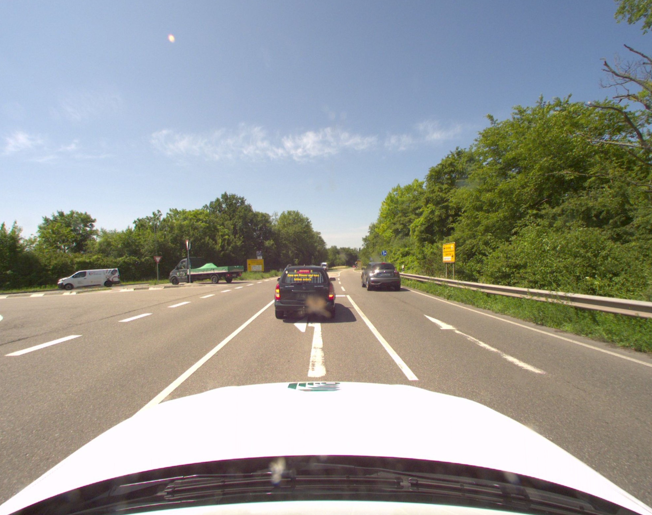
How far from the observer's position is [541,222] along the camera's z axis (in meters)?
11.9

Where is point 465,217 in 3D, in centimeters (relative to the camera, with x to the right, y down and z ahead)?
(783, -221, 1856)

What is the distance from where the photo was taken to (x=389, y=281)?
16210 millimetres

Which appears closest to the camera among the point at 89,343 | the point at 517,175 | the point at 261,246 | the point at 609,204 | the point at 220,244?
the point at 89,343

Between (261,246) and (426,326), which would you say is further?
(261,246)

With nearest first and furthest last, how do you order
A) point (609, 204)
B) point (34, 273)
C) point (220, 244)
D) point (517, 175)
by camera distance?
point (609, 204) < point (517, 175) < point (34, 273) < point (220, 244)

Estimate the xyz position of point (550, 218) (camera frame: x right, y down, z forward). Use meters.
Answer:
(8.93, -1.52, 13.36)

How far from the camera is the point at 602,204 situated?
33.5ft

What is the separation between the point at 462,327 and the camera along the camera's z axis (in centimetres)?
754

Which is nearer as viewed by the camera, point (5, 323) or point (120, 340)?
point (120, 340)

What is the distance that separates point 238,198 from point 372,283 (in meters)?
51.6

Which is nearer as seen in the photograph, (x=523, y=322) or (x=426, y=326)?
(x=426, y=326)

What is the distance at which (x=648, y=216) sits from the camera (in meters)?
9.26

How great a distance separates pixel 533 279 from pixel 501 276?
219 cm

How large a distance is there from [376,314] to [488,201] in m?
10.0

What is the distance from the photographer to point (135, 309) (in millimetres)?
10692

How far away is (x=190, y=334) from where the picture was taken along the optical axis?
6.69 metres

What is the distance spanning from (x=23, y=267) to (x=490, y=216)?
146 feet

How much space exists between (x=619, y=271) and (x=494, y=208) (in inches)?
281

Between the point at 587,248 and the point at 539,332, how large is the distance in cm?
443

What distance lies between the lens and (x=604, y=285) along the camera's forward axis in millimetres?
9162

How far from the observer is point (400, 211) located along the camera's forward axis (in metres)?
41.8

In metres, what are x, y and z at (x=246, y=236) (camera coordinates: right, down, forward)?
(-15.07, -3.94, 59.19)
